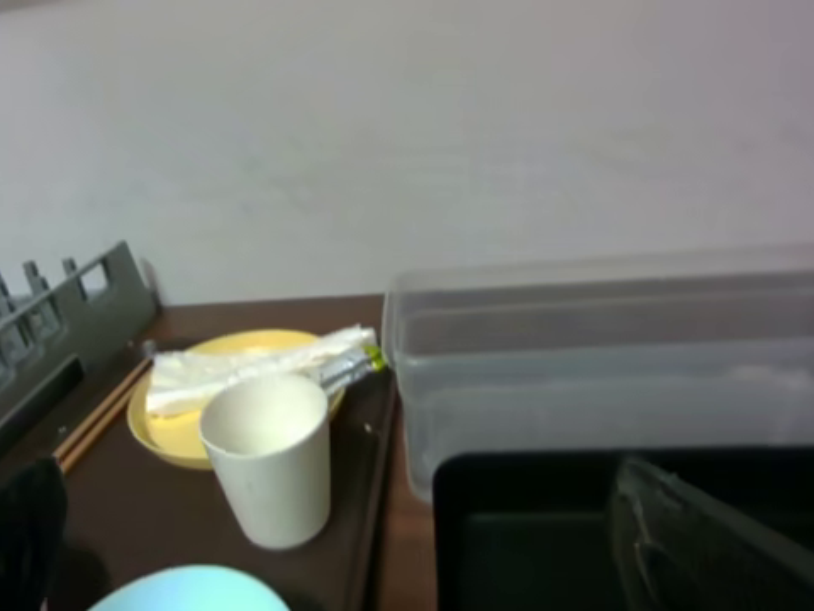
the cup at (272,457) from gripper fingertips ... 7.7 inches
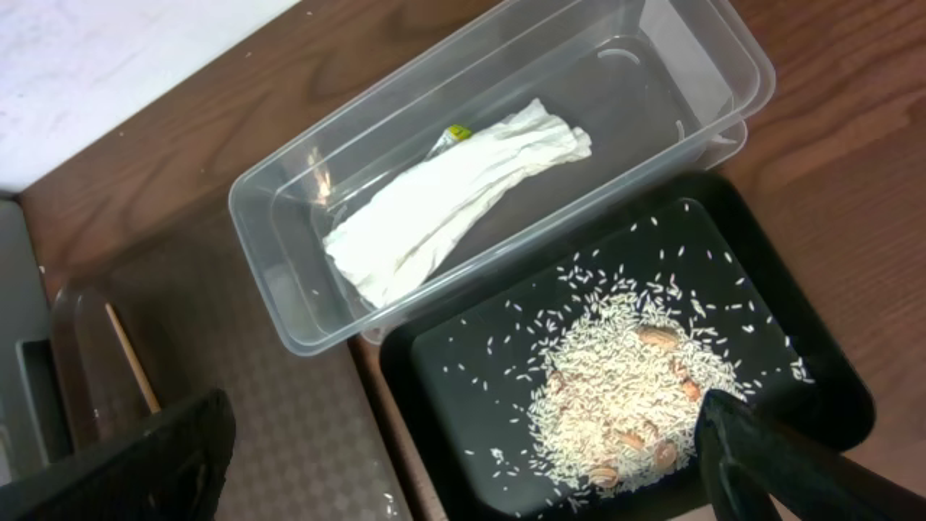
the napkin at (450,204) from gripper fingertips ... 10.1 inches
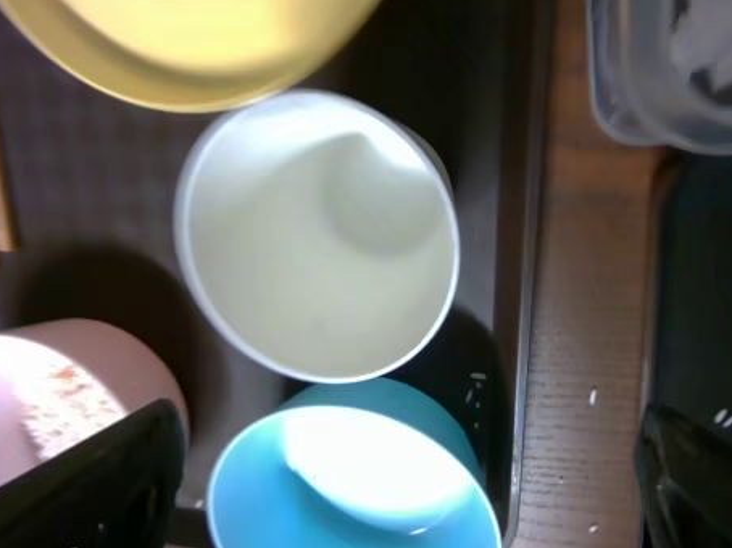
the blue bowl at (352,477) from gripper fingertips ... 6.9 inches
